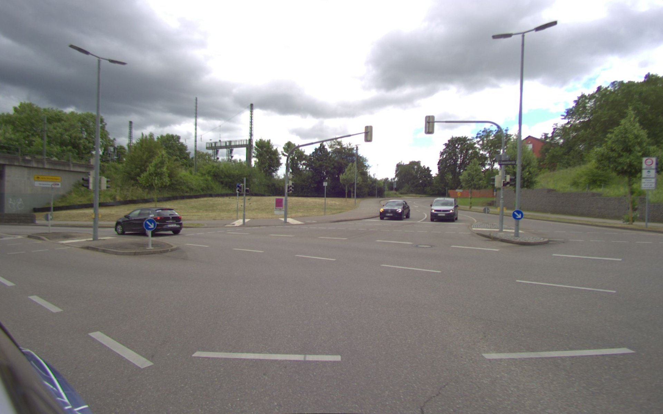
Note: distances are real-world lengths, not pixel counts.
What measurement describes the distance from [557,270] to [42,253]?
52.9 ft

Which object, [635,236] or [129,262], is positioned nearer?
[129,262]

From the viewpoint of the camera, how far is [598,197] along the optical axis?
31692 mm

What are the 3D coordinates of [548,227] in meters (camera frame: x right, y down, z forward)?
(13.30, 1.24, 20.62)

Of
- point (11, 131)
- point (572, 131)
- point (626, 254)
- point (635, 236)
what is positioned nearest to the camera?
point (626, 254)

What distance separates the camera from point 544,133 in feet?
214

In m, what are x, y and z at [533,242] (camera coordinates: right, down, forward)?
(7.36, 1.26, 12.24)

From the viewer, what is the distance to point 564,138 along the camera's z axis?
58.4m

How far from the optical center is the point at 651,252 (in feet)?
32.5

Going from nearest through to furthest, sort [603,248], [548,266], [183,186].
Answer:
[548,266]
[603,248]
[183,186]

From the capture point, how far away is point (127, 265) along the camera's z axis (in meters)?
9.54

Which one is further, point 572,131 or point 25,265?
point 572,131

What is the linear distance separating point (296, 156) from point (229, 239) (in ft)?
175

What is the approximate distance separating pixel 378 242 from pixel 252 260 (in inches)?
219

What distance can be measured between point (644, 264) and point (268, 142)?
6099 cm

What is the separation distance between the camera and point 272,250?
11853mm

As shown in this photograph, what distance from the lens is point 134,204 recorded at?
37.9m

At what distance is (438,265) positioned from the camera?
8.54m

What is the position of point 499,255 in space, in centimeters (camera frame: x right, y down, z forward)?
(488, 136, 973)

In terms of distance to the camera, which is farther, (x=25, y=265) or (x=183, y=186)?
(x=183, y=186)

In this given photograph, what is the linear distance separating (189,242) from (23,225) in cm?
2146

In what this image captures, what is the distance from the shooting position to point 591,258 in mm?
8948

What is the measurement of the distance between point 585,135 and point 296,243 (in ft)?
183
